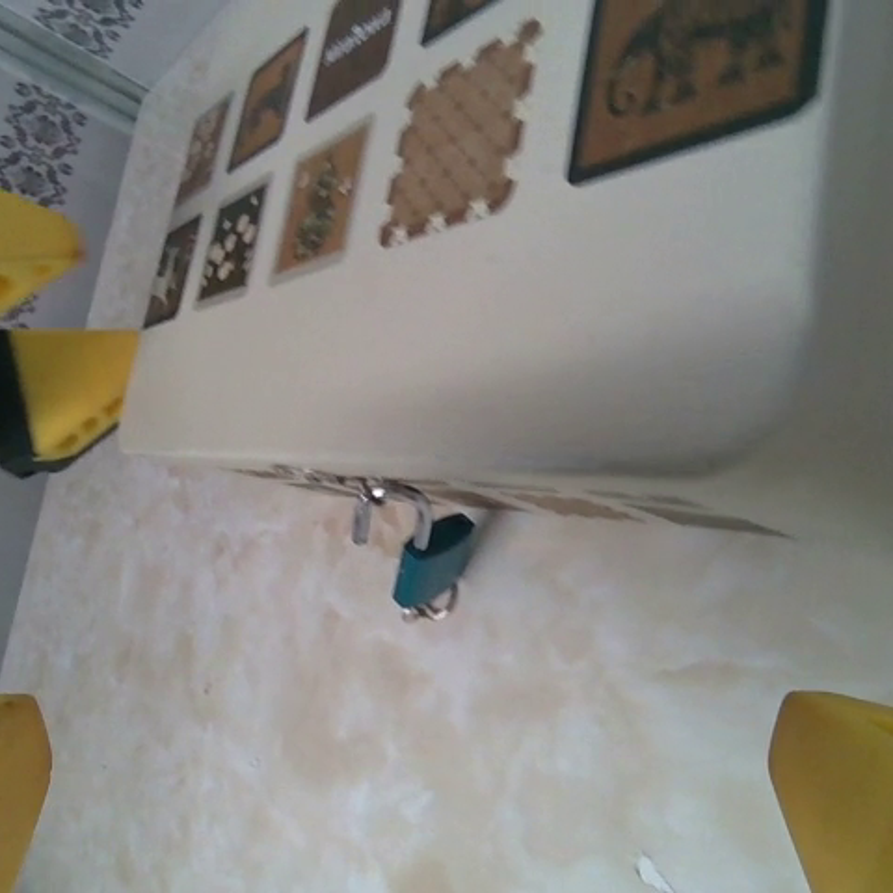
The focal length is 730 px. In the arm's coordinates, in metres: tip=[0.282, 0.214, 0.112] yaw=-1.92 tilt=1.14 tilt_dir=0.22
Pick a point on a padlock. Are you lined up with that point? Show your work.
Padlock: at (434, 553)
Going straight down, the gripper lands at: (775, 744)
Gap right in the image ≈ -0.077 m
Gap up in the image ≈ 0.055 m
Image right, in the arm's axes = (cos(yaw), sin(yaw)) = (cos(-1.92), sin(-1.92)) = (-0.342, -0.940)
Image up, in the arm's axes = (-sin(yaw), cos(yaw)) = (0.940, -0.342)
Move = gap right × image right + gap up × image up = -0.077 × (-0.342, -0.940) + 0.055 × (0.940, -0.342) = (0.078, 0.054) m
Goal = tip + move = (0.282, 0.214) + (0.078, 0.054) = (0.360, 0.268) m
Distance to move = √(0.078² + 0.054²) = 0.095 m
Lined up (within 0.02 m)? 0.095 ≥ 0.02, so no
